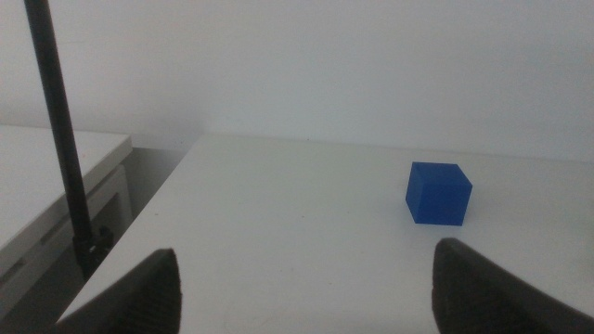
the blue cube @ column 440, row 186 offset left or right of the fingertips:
right: 14.6 cm
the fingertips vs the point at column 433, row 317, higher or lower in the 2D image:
higher
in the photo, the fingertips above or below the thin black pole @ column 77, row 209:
below
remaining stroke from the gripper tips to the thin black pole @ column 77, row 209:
32.4 cm
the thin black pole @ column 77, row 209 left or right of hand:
left
